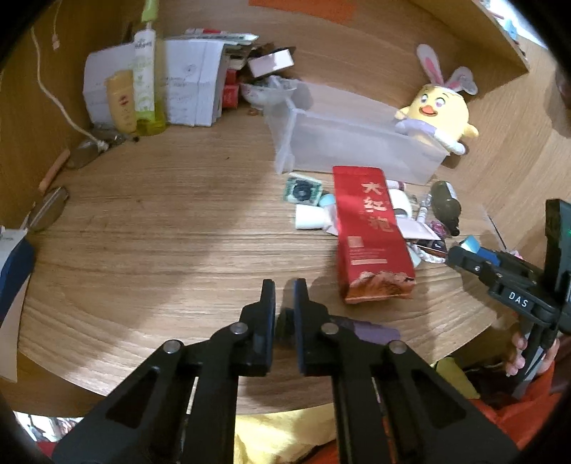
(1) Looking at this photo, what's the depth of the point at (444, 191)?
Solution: 0.245 m, roughly.
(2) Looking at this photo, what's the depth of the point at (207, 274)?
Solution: 0.149 m, roughly.
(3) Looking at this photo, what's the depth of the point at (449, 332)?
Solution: 0.147 m, roughly.
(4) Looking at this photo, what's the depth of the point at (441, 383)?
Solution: 0.043 m, roughly.
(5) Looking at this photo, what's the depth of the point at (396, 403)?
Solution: 0.046 m, roughly.
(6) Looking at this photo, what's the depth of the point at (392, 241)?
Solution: 0.157 m, roughly.
